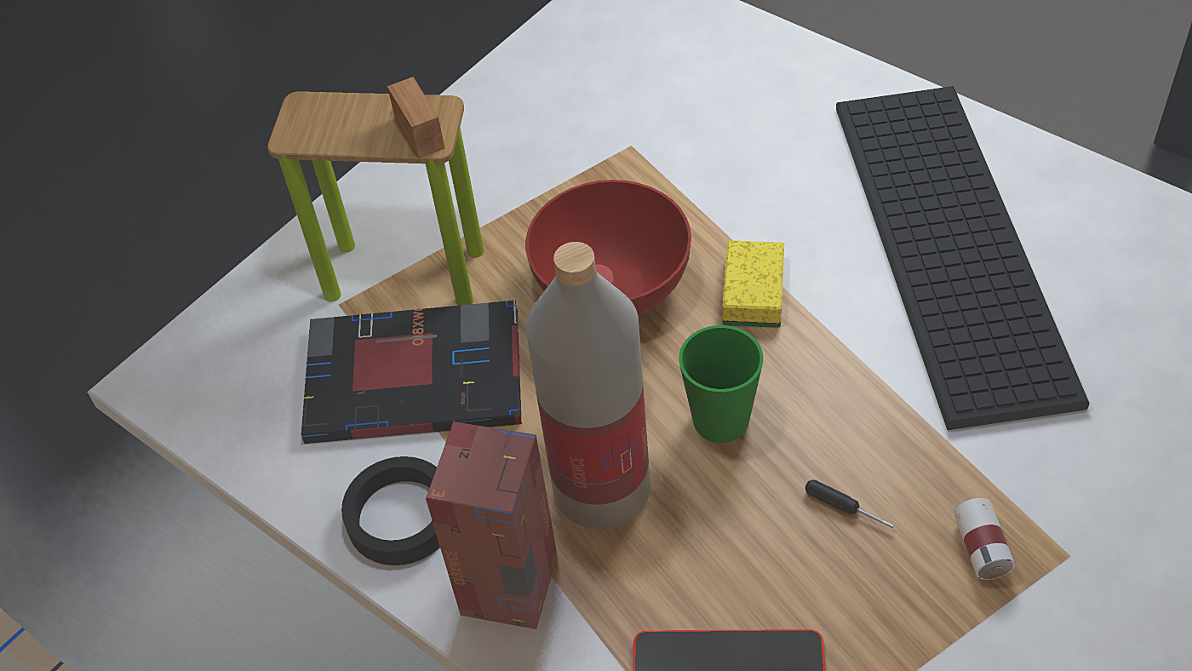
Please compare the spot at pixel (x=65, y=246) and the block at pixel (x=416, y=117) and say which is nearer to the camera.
The block at pixel (x=416, y=117).
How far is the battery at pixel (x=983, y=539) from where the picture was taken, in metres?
1.21 metres.
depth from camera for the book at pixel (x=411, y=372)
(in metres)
1.39 metres.
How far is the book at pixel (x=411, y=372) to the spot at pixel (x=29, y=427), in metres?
1.10 metres.
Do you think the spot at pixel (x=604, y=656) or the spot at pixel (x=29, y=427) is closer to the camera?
The spot at pixel (x=604, y=656).
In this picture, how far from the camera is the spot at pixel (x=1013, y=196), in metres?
1.49 metres.
